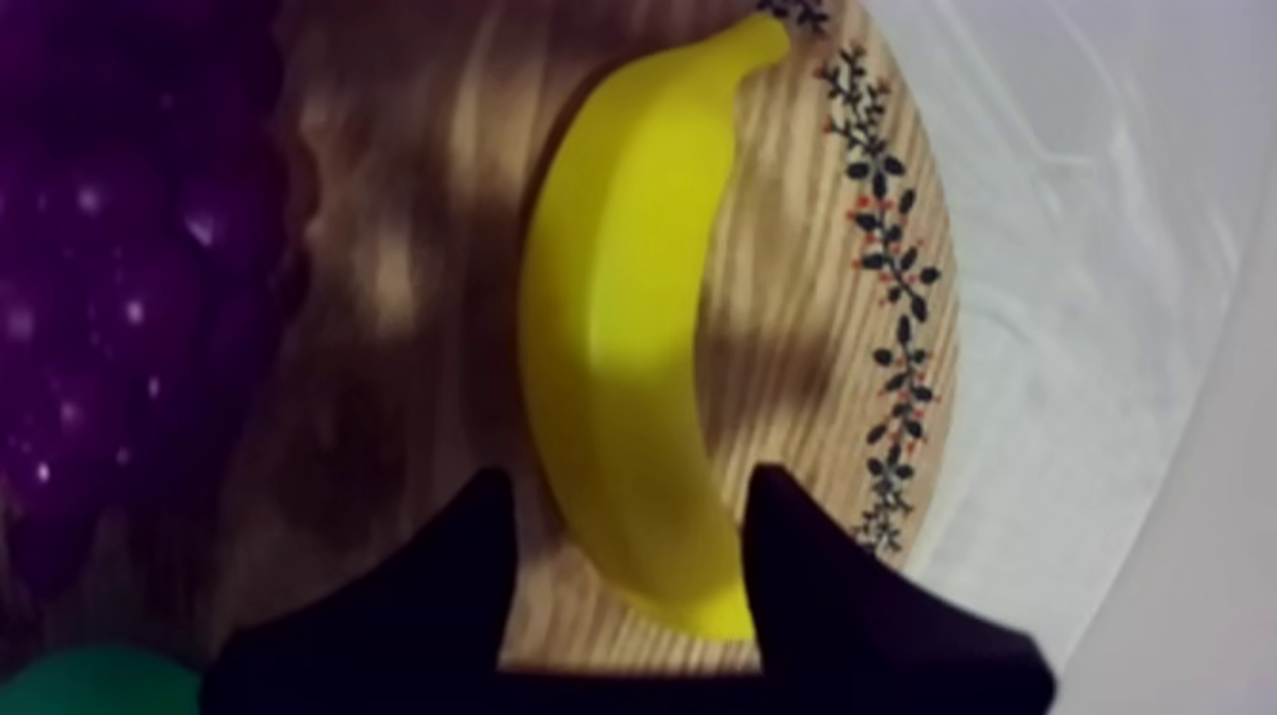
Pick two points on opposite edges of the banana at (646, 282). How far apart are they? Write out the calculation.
Physical size ≈ 11.1 cm
Edges: (627, 599), (661, 52)
Apparent size = sqrt((661 - 627)^2 + (599 - 52)^2) = 548 px
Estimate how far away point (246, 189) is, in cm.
8.9
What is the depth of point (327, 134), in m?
0.123
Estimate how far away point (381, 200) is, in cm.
13.2
